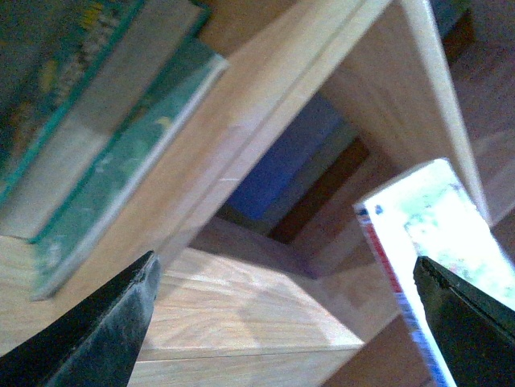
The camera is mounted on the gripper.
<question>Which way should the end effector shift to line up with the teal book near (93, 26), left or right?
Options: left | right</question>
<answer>left</answer>
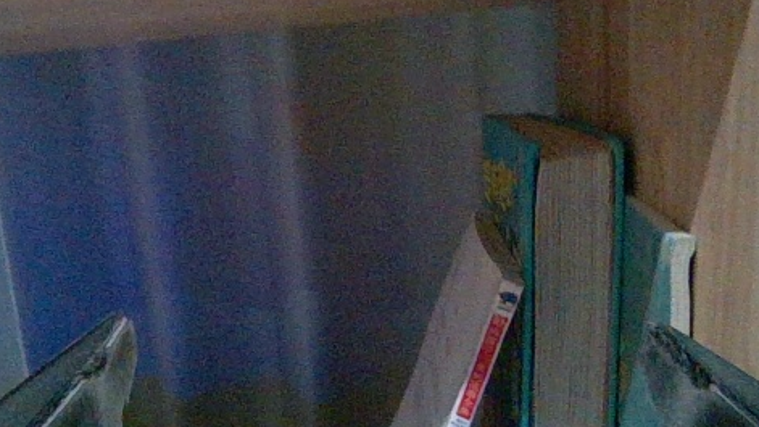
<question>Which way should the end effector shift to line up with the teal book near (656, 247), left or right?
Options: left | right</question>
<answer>right</answer>
